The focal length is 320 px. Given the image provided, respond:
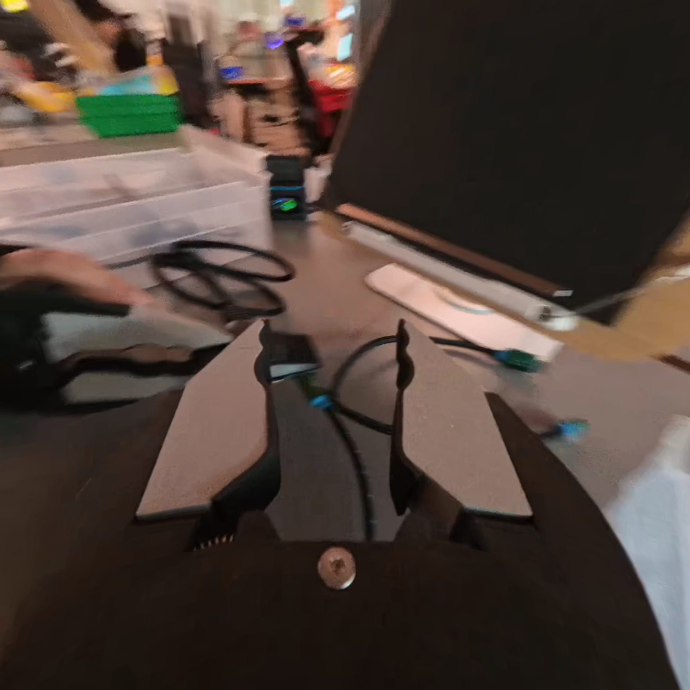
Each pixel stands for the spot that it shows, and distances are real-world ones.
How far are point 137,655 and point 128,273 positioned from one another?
41.3cm

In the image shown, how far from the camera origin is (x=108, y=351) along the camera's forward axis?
21.8 centimetres

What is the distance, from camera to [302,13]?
469.0 cm

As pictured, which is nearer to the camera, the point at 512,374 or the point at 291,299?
the point at 512,374

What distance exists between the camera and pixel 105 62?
3.707 ft

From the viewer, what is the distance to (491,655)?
0.041 metres

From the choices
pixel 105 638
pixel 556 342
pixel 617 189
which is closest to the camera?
pixel 105 638

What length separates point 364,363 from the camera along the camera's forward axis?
31.1 centimetres

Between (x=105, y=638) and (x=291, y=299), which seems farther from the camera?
(x=291, y=299)

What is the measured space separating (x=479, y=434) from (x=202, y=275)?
15.05 inches

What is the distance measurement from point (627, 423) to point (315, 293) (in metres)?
0.330

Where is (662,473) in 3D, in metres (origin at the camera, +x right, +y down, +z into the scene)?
(0.147, 0.060, 0.151)

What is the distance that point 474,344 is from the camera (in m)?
0.326

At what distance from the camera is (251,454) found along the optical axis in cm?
7.1

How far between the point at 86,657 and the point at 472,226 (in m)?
0.295

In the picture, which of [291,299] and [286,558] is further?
[291,299]

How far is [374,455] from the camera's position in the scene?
0.239 metres

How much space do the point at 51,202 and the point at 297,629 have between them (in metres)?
0.600

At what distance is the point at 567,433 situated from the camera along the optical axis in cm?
24.9

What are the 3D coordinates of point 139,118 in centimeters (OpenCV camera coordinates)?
(-65.0, -71.7, 99.0)

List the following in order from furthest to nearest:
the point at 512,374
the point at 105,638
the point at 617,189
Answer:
the point at 512,374, the point at 617,189, the point at 105,638

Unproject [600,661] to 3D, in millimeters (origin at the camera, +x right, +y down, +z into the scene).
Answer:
(33, 41, 42)

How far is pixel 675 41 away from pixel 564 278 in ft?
0.493
